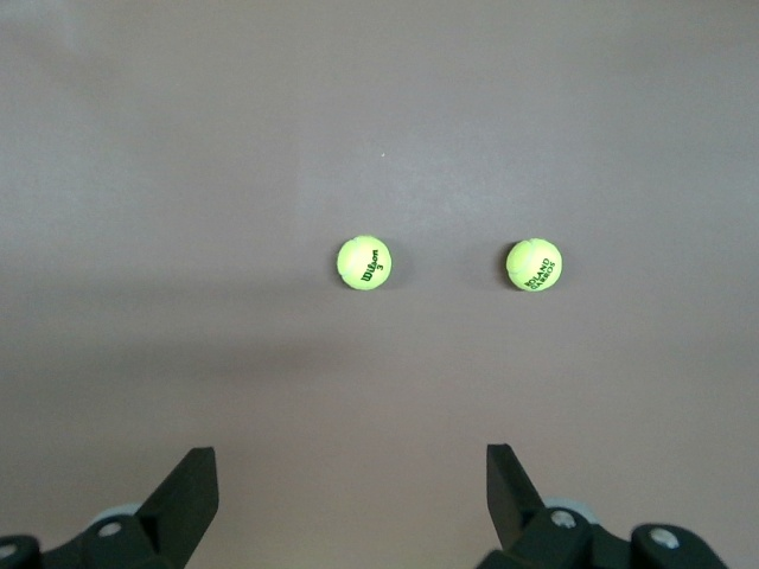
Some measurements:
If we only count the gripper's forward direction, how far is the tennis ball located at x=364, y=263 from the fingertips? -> 15.3 inches
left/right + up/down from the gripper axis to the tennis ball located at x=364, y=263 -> left: 0.3 inches / up: 1.7 inches
